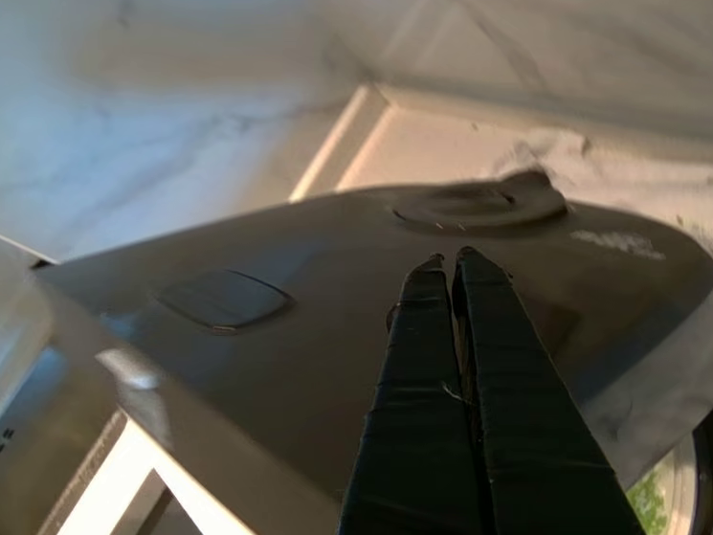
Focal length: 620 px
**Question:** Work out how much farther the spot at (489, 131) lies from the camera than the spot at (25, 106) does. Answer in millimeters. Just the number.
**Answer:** 101

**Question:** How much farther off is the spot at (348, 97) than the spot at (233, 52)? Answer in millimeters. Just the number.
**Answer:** 116

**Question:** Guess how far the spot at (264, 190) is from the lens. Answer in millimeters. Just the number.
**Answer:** 795

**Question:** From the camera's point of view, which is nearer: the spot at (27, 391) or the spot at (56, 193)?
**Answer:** spot at (56, 193)

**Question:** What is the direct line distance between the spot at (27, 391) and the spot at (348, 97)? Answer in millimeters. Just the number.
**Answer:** 830

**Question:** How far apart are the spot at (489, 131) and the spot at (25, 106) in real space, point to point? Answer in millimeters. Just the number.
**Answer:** 489

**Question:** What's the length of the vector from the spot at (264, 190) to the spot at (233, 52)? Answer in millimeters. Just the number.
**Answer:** 165

